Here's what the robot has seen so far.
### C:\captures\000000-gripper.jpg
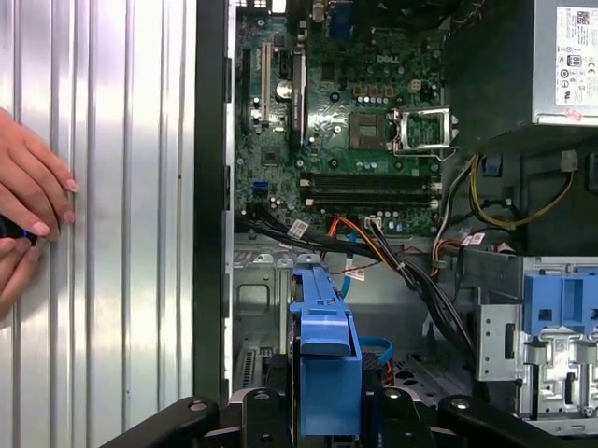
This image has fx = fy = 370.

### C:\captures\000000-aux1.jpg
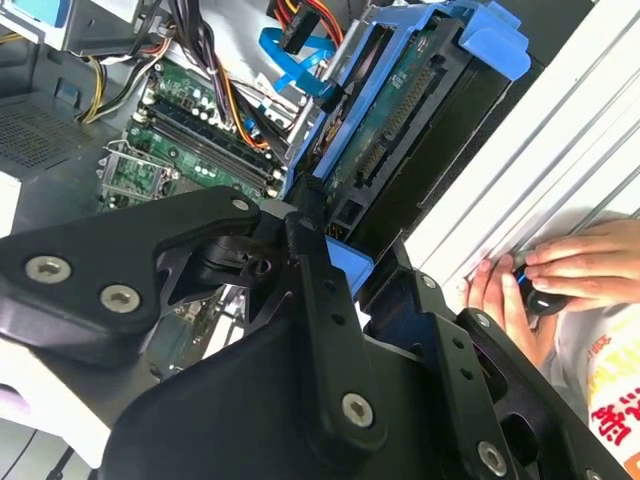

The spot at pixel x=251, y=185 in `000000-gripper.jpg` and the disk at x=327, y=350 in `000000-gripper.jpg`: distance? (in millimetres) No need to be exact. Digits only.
304
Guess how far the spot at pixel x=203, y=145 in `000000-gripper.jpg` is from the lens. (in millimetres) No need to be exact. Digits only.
253
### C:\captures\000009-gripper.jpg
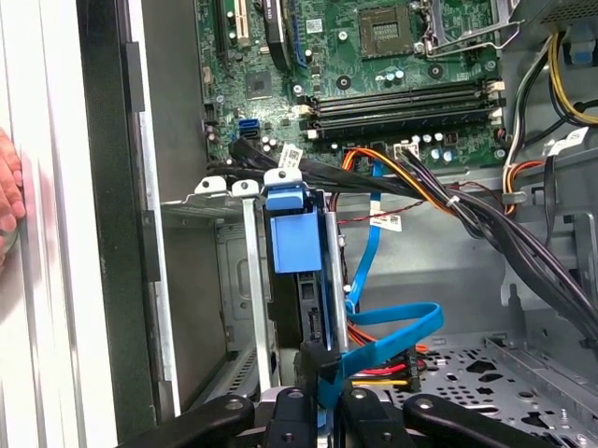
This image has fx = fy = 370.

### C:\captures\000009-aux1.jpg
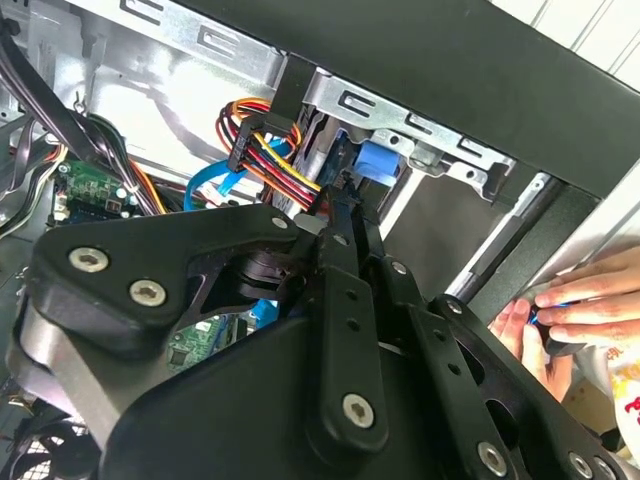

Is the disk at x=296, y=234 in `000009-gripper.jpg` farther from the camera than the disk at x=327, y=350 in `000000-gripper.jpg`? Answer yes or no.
yes
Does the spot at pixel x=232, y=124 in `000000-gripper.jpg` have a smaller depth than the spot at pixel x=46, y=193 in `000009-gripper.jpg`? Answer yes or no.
yes
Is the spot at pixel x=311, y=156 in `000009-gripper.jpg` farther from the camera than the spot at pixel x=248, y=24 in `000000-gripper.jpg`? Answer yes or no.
no
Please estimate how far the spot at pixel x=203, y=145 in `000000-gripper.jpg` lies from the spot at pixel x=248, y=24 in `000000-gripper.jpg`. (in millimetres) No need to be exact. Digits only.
230
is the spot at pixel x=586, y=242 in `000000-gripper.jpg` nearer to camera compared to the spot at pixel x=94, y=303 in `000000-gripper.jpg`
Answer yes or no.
yes
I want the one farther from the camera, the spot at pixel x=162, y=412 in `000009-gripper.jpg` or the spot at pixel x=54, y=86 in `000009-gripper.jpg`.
spot at pixel x=54, y=86 in `000009-gripper.jpg`
